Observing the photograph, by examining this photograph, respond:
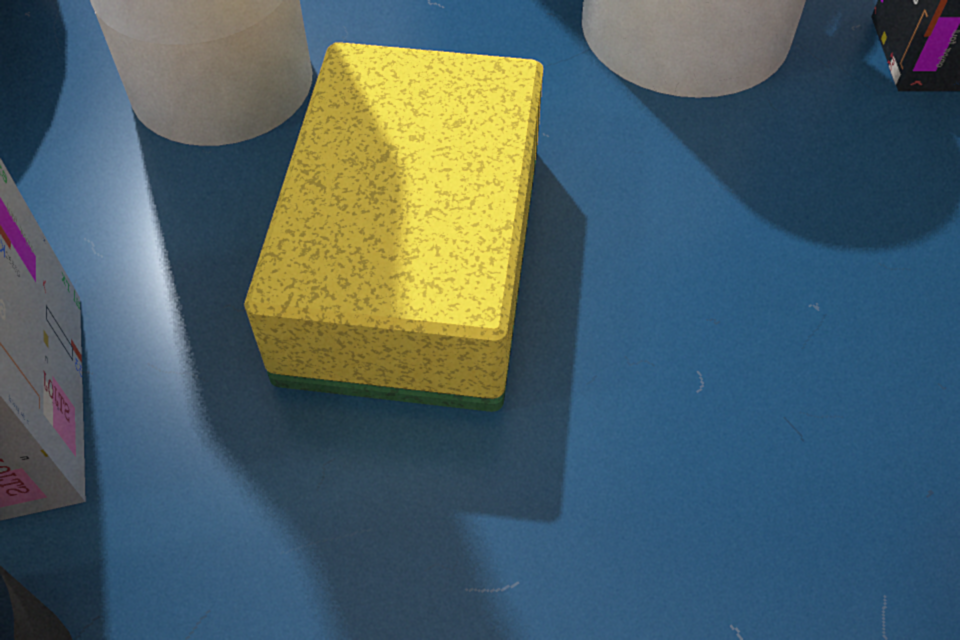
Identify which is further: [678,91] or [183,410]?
[678,91]

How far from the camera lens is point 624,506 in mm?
240

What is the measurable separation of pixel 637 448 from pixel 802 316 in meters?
0.06

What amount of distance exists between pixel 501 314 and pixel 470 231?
0.03 metres

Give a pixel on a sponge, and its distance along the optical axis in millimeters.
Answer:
[402, 229], 242 millimeters

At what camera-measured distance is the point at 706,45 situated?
0.997 feet

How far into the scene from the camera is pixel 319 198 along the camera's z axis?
0.25m

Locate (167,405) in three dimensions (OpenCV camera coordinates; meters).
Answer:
(-0.082, 0.022, 0.256)

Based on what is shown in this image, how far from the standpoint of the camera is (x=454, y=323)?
0.23 meters

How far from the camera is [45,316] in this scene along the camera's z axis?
238 millimetres

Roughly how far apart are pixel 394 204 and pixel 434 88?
0.141 feet

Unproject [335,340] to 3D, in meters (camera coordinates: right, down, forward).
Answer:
(-0.035, 0.005, 0.235)

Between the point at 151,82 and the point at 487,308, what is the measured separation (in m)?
0.13

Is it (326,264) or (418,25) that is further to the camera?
(418,25)

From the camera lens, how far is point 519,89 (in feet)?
0.89

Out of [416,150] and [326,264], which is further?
[416,150]

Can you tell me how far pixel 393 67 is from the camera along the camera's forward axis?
0.903 feet

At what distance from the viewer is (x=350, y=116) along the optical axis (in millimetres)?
264
